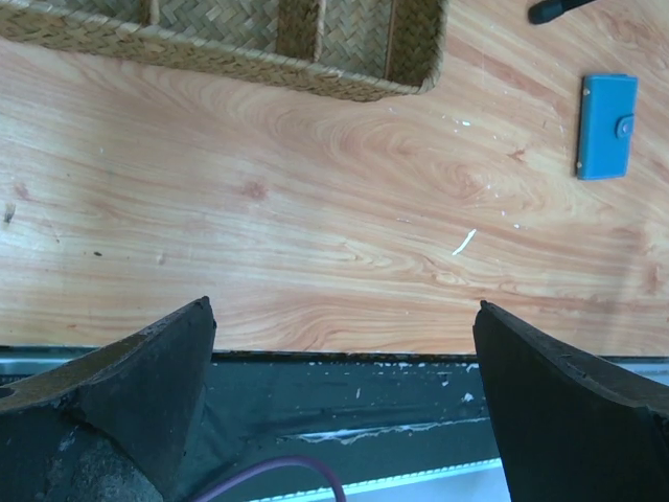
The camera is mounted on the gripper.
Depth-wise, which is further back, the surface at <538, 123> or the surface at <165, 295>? The surface at <538, 123>.
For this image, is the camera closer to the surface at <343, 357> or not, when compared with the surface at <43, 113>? No.
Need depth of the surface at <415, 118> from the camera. 36.1 cm.
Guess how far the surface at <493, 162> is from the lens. 41.3 cm.
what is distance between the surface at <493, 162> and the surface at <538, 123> 6.8 cm.
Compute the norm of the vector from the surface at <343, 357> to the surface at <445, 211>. 15.5 cm.
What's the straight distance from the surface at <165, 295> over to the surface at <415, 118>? 23.0 cm.
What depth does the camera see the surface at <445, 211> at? 39.9 cm.
